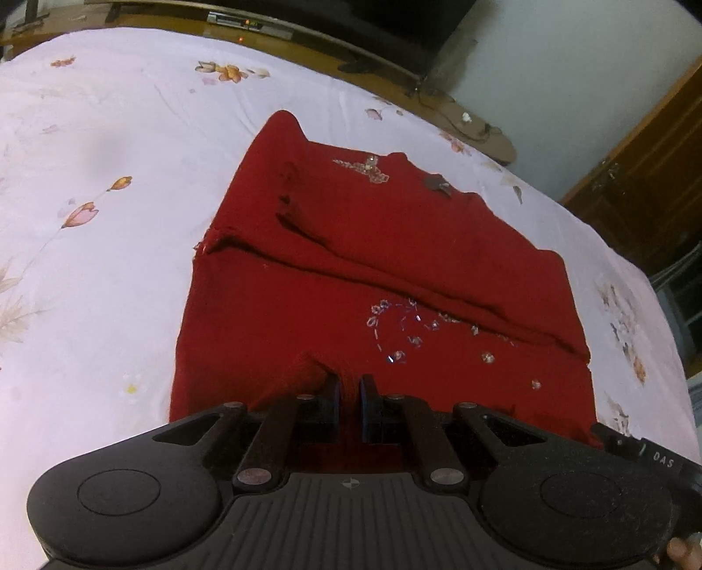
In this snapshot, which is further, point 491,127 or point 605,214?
point 605,214

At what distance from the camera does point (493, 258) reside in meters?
0.333

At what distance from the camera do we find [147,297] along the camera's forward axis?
0.167 meters

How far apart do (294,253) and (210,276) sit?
6.1cm

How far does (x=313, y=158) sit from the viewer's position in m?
0.288

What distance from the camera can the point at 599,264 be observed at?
2.061 feet

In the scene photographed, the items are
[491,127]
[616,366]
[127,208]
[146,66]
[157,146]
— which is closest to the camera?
[127,208]

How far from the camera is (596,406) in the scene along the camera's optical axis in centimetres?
33.3

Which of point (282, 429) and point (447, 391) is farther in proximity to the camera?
point (447, 391)

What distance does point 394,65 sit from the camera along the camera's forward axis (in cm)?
78.2

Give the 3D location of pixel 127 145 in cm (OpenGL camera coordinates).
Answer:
(-19.6, 13.8, -21.1)

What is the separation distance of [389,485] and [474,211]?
39.6cm

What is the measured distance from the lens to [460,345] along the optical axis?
0.256 m

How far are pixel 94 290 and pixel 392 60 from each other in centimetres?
98.1

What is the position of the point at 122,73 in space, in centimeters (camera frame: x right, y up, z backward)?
(-28.3, 28.2, -24.9)

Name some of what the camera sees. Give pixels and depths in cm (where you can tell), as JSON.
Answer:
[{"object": "sheet", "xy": [109, 219], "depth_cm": 17.6}, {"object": "brown wooden cupboard", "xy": [649, 184]}, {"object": "low wooden stand", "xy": [306, 39], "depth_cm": 73.5}]

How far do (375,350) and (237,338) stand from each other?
0.295ft

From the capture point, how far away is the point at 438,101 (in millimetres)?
938
